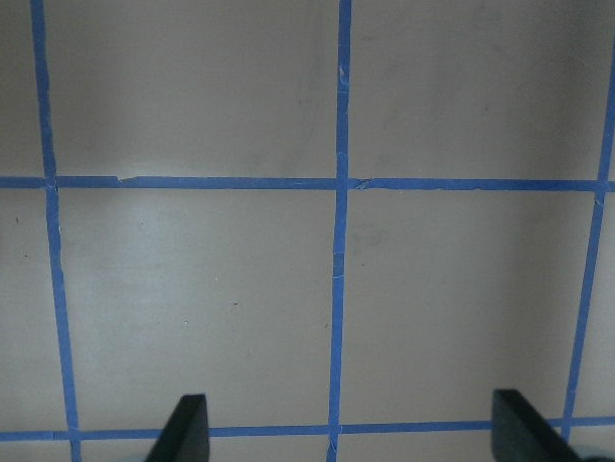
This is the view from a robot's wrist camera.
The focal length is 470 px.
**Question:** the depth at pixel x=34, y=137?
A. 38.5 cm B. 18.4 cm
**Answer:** A.

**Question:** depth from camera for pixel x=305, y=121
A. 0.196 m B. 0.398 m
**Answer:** B.

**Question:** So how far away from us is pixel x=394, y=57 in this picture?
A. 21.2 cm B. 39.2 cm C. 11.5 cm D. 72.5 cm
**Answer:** B.

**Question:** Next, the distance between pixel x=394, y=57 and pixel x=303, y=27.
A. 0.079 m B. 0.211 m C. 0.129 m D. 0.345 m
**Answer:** A.

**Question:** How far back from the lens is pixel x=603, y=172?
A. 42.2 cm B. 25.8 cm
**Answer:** A.

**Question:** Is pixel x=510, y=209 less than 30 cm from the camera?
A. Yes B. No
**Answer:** B.

